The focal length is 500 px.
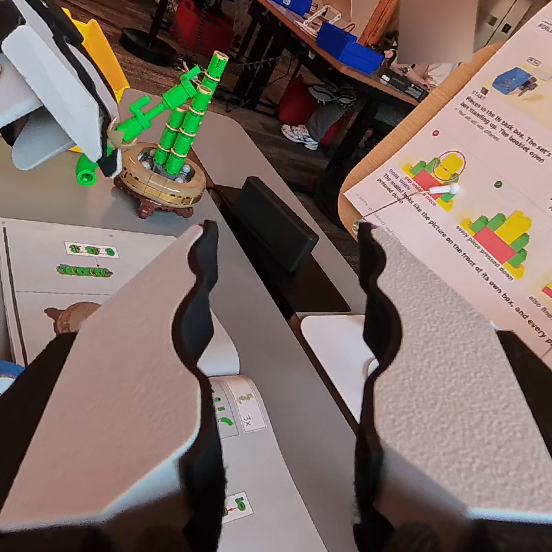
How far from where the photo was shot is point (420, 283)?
105mm

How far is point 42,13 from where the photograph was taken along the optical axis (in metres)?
0.26

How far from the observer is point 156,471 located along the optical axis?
0.227 feet

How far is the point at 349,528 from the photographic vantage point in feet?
1.22

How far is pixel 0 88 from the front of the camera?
0.741 ft

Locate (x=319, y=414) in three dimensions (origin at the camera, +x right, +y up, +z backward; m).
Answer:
(0.041, -0.126, -0.452)

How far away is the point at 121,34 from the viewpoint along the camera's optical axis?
328.8 cm

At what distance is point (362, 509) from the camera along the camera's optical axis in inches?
15.17

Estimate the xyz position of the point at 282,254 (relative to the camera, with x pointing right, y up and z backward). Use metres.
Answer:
(0.011, 0.026, -0.614)

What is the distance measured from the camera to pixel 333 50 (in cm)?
228.1

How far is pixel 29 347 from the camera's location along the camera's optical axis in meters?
0.36

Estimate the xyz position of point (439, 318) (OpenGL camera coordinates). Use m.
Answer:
(0.032, -0.008, -0.095)
